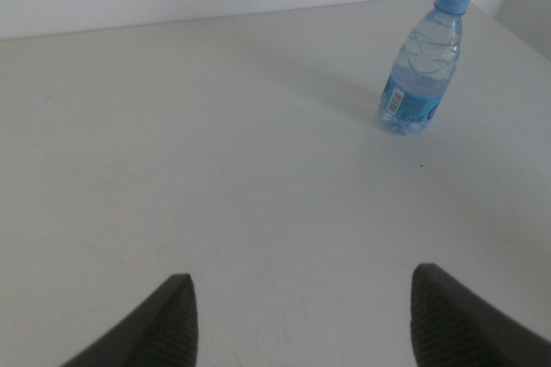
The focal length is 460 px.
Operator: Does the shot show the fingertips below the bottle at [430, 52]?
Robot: Yes.
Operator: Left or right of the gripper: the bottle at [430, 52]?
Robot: That's right.
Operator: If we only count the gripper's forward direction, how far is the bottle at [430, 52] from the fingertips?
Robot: Approximately 383 mm.
